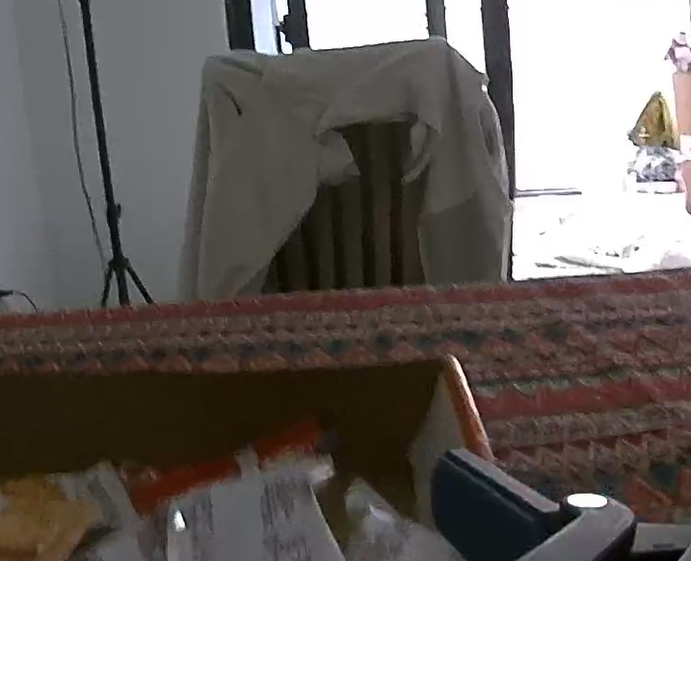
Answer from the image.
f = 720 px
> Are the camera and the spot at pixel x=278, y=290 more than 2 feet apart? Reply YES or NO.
YES
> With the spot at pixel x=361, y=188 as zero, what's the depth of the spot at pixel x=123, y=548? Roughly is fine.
-3 feet
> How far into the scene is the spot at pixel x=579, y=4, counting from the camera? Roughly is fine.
11 feet
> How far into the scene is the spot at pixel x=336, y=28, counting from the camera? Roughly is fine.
7 feet
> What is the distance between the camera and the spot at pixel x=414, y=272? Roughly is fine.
4 feet
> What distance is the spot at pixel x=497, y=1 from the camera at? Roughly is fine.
6 feet
